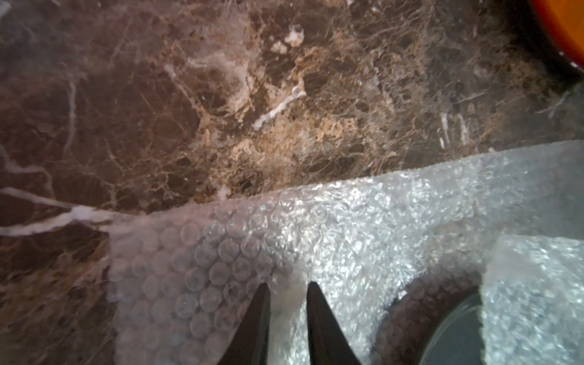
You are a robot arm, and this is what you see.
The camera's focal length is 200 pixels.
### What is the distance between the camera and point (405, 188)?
Approx. 144 mm

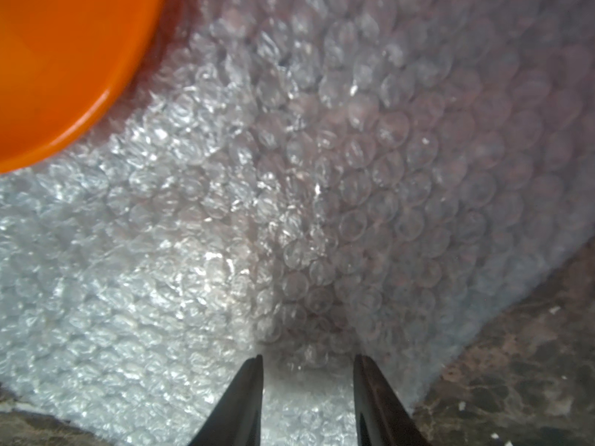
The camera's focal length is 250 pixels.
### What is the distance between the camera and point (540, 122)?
Approx. 74 mm

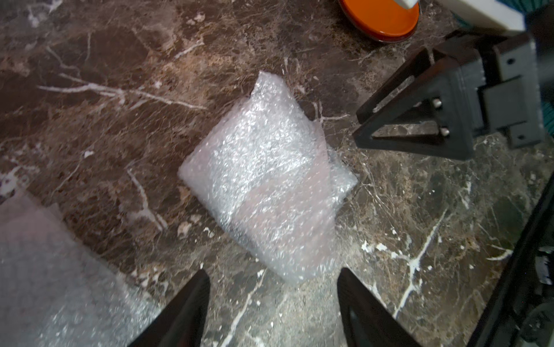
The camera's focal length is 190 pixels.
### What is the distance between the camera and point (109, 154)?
Approx. 207 mm

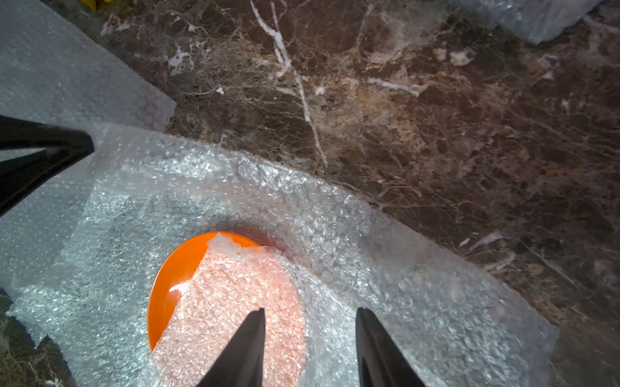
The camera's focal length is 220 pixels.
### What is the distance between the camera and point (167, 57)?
Approx. 230 mm

